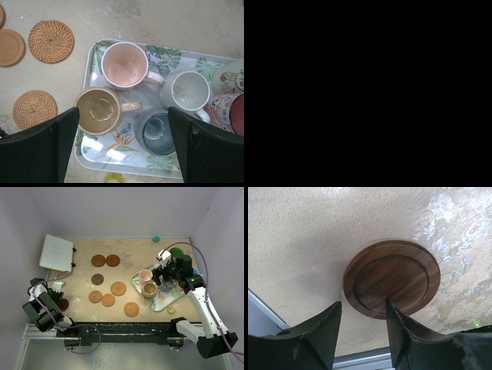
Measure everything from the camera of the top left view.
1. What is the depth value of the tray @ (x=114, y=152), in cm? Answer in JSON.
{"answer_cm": 35.6}
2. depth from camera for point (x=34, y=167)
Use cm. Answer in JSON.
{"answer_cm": 7.6}
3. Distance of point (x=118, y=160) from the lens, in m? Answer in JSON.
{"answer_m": 0.356}
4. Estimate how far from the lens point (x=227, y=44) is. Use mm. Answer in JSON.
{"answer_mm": 398}
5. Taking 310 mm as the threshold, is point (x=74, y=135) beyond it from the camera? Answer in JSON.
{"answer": false}
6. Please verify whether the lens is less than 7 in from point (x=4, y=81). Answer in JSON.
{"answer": false}
